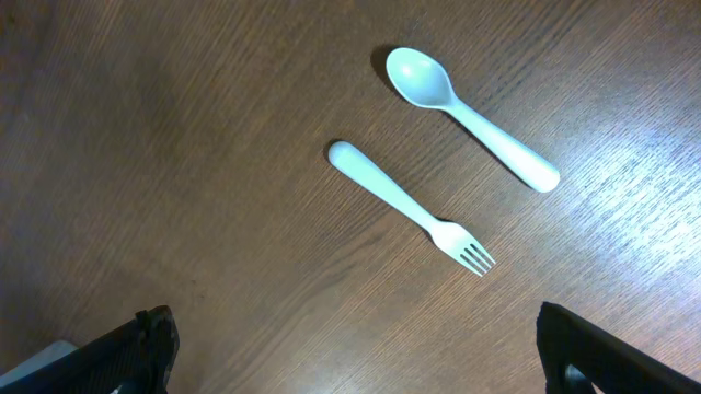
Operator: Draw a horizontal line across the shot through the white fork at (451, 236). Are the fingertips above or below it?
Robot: below
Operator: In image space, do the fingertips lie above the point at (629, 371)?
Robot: yes
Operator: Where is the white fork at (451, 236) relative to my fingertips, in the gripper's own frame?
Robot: right by 0.085 meters / down by 0.081 meters / forward by 0.180 meters
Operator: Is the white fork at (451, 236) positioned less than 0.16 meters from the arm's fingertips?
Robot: no
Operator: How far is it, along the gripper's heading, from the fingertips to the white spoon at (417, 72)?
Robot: 0.199 meters
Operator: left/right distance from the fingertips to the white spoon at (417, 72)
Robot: right by 0.050 meters
